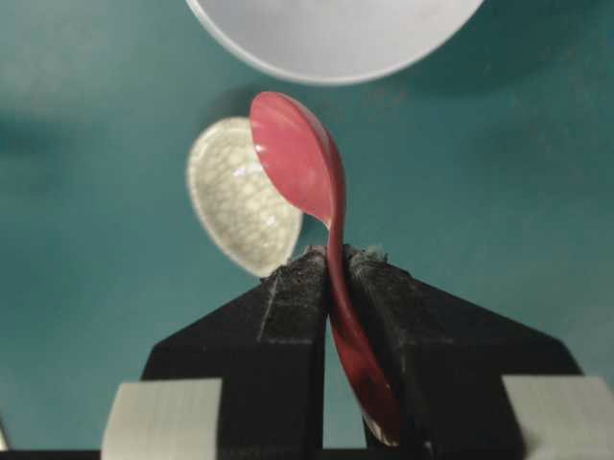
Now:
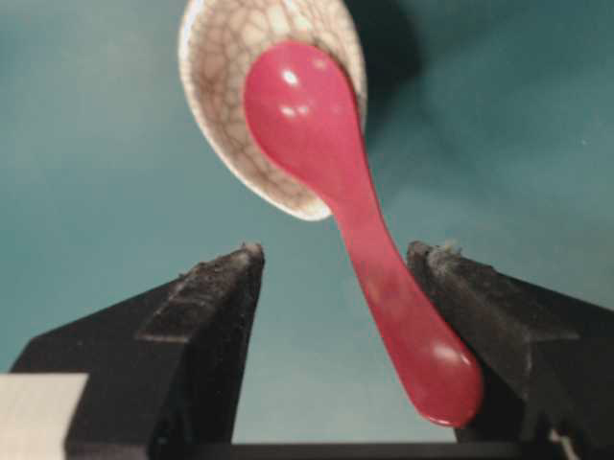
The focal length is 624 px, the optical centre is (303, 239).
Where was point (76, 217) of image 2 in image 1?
[108, 261]
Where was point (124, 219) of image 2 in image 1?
[142, 265]
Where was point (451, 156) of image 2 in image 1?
[356, 239]
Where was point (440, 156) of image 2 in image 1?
[350, 239]
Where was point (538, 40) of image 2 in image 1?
[408, 175]
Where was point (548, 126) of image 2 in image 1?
[413, 226]
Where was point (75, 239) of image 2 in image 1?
[106, 276]
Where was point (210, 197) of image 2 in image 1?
[202, 254]
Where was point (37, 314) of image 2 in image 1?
[75, 326]
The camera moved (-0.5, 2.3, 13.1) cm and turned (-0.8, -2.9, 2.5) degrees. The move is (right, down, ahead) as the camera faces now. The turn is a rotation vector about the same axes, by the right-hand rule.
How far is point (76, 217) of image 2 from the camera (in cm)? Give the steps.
Same point in image 1: (108, 261)
Lens distortion: small
Without the rotation = (108, 261) rotated by (0.8, 2.9, -2.5) degrees = (143, 260)
Parallax in x = 143 - 76 = 67 px
Pixels from centre = 143 - 303 = -160 px
Depth = (focal length · move right - pixels from centre · move ahead) / parallax = (624 · (-0.5) - (-160) · 13.1) / 67 = (-312 - (-2096)) / 67 = 1784 / 67 = 26.6 cm
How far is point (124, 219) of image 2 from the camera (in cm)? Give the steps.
Same point in image 1: (142, 265)
Lens distortion: small
Without the rotation = (142, 265) rotated by (0.8, 2.9, -2.5) degrees = (176, 262)
Parallax in x = 176 - 124 = 52 px
Pixels from centre = 176 - 303 = -127 px
Depth = (focal length · move right - pixels from centre · move ahead) / parallax = (624 · (-0.5) - (-127) · 13.1) / 52 = (-312 - (-1663.7)) / 52 = 1351.7 / 52 = 26.0 cm
